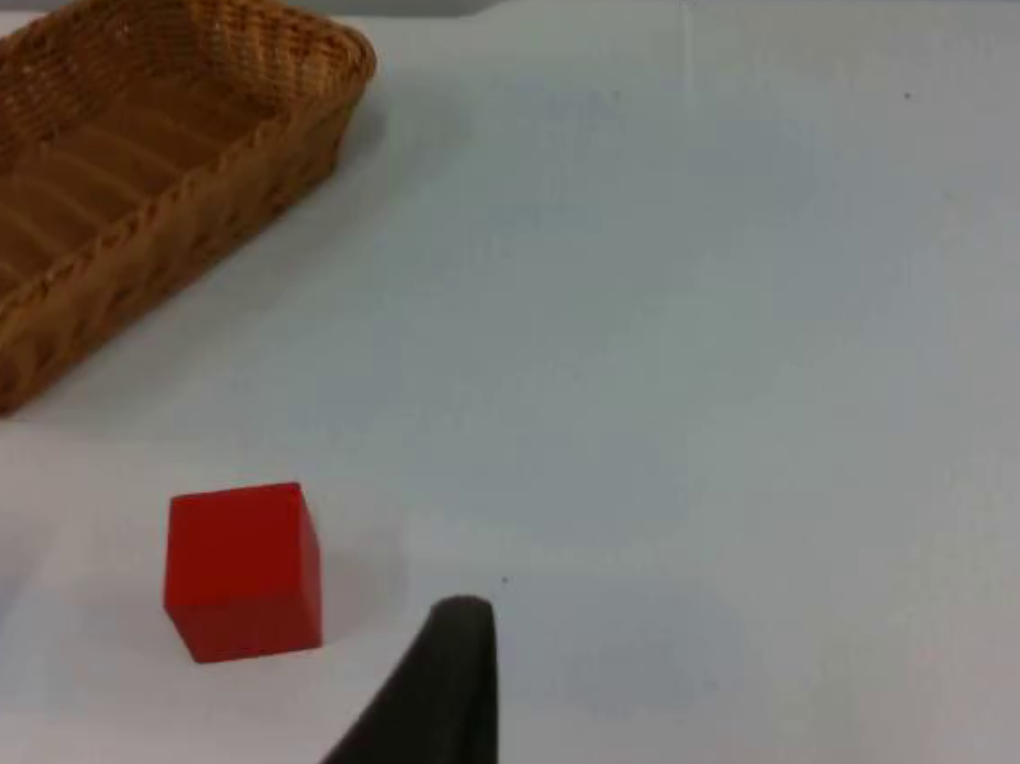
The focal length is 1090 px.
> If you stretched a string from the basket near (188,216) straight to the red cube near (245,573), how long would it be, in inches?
That's roughly 7.9 inches.
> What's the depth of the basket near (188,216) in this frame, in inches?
Close to 20.2 inches.
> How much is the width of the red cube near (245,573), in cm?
6.0 centimetres wide.
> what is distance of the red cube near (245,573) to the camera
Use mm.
Its depth is about 393 millimetres.
